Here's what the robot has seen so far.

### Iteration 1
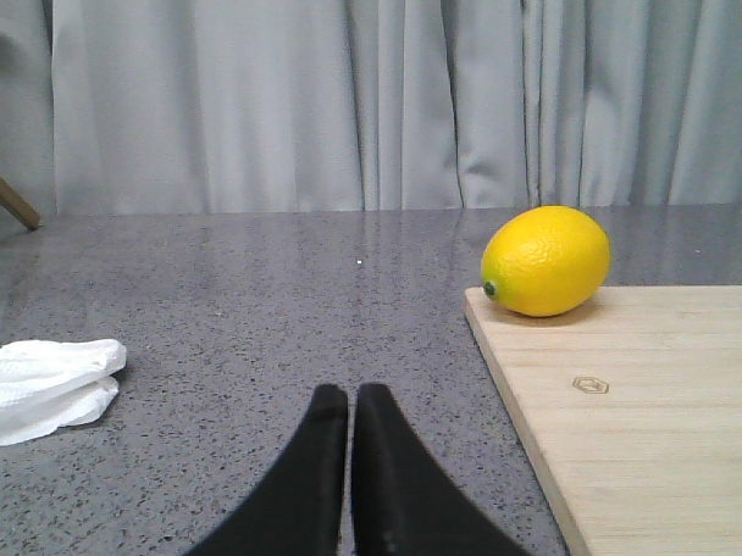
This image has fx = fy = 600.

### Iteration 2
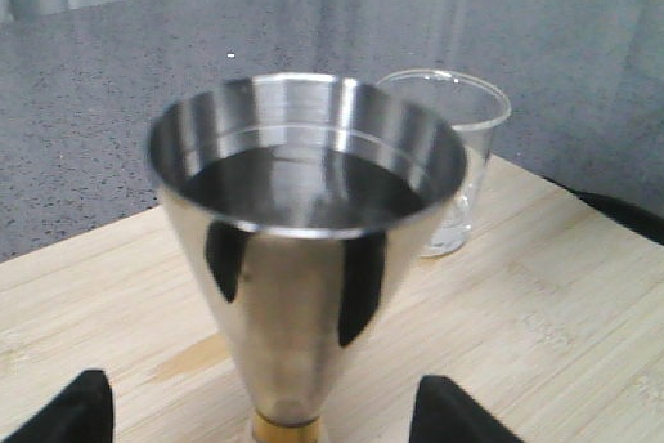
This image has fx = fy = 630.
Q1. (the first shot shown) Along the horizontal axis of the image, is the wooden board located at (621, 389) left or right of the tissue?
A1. Right.

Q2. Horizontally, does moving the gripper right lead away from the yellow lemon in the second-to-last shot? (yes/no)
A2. No.

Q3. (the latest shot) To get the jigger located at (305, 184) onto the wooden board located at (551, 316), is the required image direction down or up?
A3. Down.

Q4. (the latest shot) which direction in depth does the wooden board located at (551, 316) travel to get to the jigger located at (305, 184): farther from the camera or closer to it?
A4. Closer.

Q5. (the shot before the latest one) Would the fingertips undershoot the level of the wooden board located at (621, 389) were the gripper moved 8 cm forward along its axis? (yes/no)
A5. Yes.

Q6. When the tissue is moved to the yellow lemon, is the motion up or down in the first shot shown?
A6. Up.

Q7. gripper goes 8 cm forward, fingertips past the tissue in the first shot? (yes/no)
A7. No.

